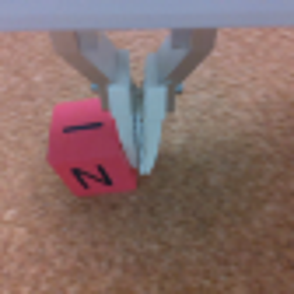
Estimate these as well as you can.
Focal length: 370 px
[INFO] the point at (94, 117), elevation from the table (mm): 49
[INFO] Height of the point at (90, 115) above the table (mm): 49
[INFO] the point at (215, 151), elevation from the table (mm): 0
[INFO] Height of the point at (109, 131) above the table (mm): 49
